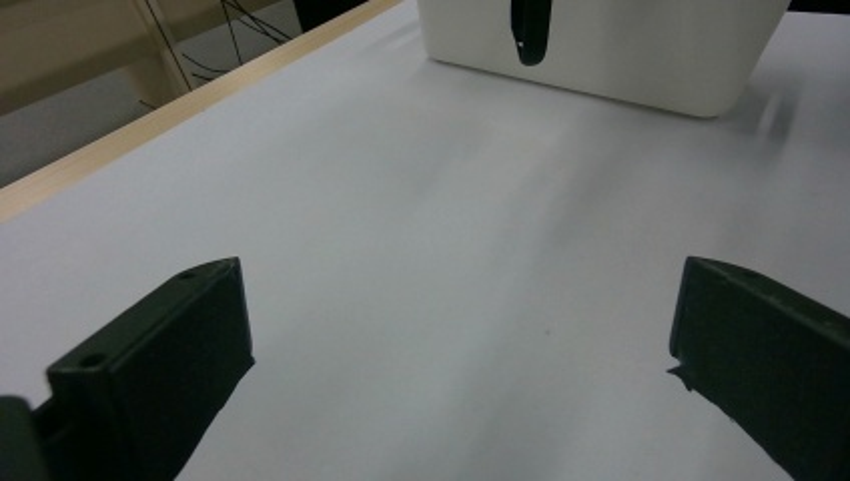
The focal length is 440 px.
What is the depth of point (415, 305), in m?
0.225
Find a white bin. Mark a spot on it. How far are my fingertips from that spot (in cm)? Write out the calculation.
Where the fingertips would meet: at (462, 269), depth ≈ 11.4 cm
White bin: at (662, 55), depth ≈ 30.0 cm
Forward = object depth - fingertip depth = 30.0 - 11.4 = 18.6 cm
Right of the fingertips ≈ 15.5 cm
Down from the fingertips ≈ -13.6 cm
Straight-line distance = sqrt(forward^2 + right^2 + down^2) = sqrt(18.6^2 + 15.5^2 + (-13.6)^2) = 27.8 cm
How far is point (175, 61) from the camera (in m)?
1.499
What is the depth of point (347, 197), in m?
0.291
